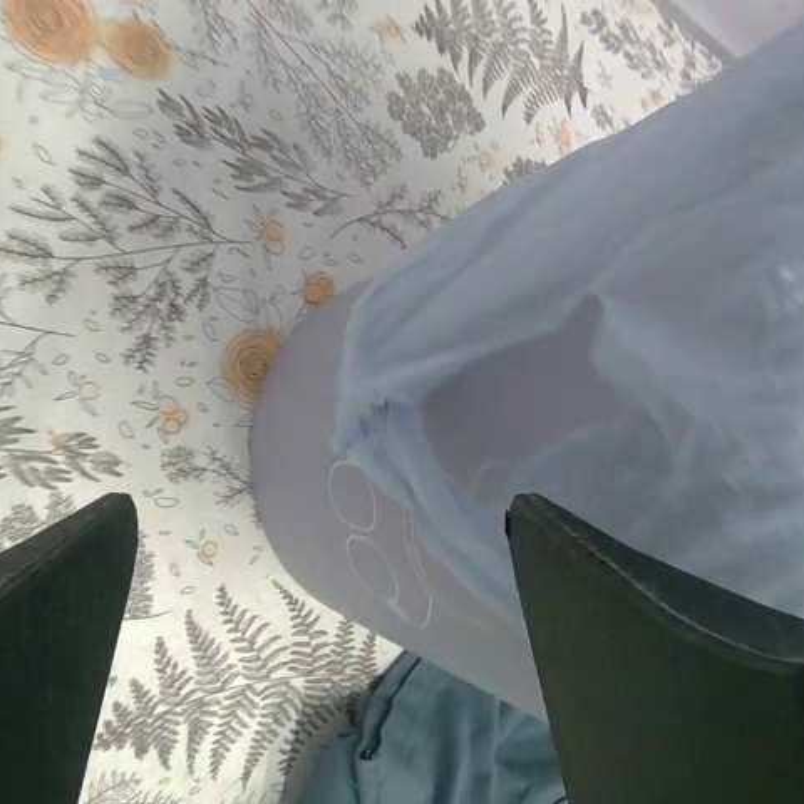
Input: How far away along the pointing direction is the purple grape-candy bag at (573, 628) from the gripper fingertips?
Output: No purple grape-candy bag in view, so I can't say.
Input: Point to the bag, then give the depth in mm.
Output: (762, 335), 123 millimeters
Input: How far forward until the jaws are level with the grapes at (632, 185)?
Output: I don't see any grapes in this image.
